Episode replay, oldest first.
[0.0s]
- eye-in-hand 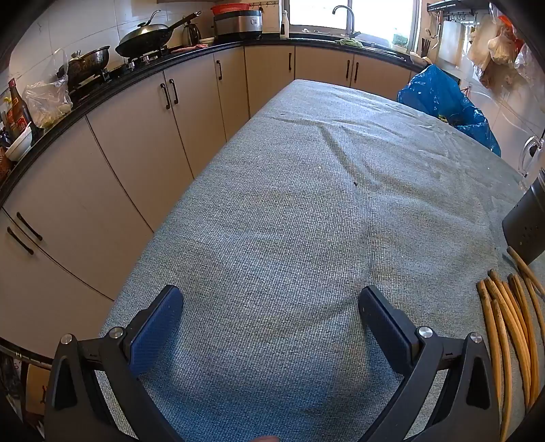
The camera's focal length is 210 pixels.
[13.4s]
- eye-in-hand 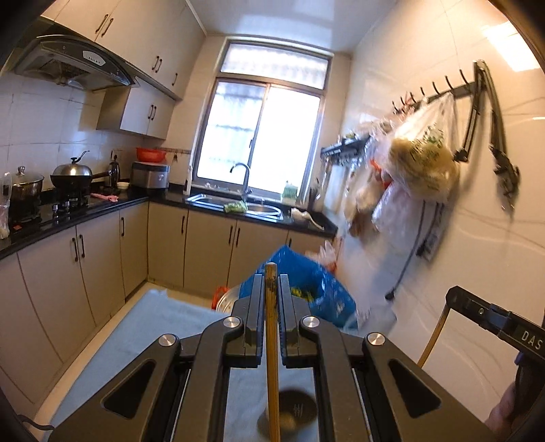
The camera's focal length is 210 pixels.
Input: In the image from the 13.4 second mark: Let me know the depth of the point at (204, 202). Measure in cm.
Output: approximately 154.7 centimetres
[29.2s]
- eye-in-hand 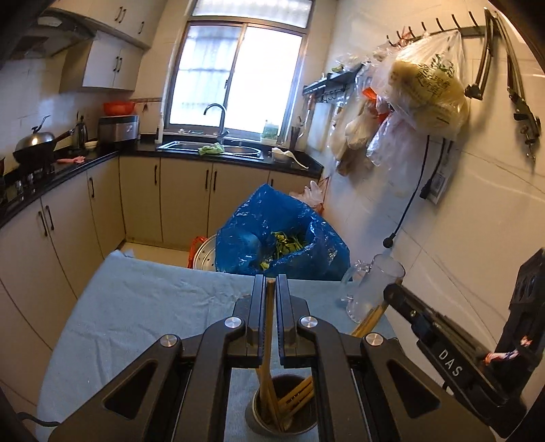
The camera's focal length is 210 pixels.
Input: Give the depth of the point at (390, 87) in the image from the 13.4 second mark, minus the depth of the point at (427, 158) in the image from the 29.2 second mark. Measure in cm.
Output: 37.5 centimetres
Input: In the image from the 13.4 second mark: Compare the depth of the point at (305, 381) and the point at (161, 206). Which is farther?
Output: the point at (161, 206)
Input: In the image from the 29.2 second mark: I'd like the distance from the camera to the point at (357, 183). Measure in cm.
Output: approximately 88.5 centimetres
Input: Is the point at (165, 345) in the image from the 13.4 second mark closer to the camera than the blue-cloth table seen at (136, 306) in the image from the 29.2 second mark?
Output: yes
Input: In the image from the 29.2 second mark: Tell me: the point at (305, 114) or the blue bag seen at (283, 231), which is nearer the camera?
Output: the blue bag seen at (283, 231)
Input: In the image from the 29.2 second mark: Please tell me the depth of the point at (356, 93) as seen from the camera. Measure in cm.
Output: approximately 66.4 centimetres
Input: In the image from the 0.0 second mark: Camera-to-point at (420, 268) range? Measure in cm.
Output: approximately 11.8 centimetres
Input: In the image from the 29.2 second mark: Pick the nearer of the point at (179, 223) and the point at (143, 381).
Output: the point at (143, 381)
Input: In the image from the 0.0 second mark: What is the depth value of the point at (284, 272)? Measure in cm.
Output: approximately 12.0 centimetres
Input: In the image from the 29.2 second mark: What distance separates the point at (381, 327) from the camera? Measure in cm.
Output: approximately 40.3 centimetres
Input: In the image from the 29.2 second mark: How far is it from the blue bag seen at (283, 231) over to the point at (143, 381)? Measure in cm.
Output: approximately 73.9 centimetres
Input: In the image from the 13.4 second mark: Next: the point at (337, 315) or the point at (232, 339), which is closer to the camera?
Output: the point at (232, 339)
